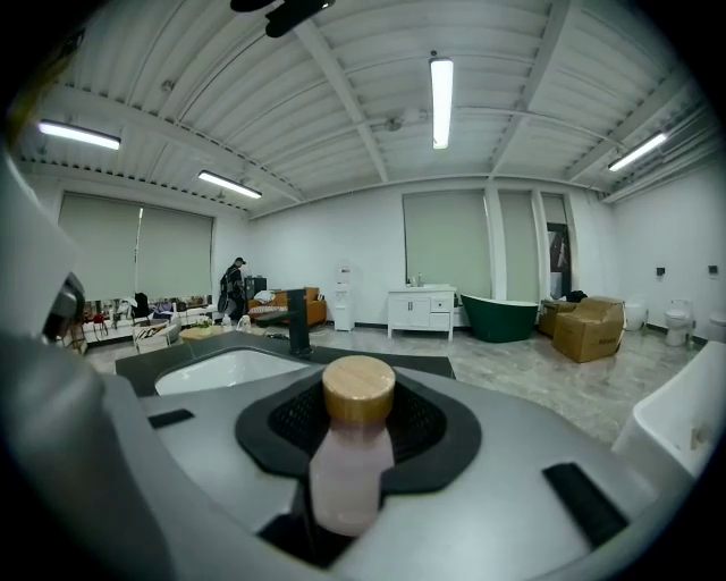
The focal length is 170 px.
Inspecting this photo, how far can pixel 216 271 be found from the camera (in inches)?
135.01

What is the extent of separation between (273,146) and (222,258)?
3.054 metres

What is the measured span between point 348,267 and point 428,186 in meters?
2.172

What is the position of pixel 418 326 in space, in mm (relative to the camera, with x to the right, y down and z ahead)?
(839, 626, 2478)

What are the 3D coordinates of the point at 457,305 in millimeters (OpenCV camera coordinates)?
(1626, 359, 2693)

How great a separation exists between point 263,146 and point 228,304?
3638mm

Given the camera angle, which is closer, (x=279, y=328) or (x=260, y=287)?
(x=279, y=328)

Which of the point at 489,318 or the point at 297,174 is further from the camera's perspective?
the point at 297,174

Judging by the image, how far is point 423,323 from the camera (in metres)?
2.447

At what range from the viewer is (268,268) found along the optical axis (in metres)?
4.090

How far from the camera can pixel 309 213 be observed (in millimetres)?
3627

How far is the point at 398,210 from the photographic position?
3.028 meters

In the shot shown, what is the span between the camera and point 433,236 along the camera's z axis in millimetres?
2911

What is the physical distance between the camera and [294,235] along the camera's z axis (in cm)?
377.1

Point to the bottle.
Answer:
(349, 478)

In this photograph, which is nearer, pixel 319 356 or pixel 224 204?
pixel 319 356

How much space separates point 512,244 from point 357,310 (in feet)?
10.279

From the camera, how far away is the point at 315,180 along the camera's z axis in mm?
3014
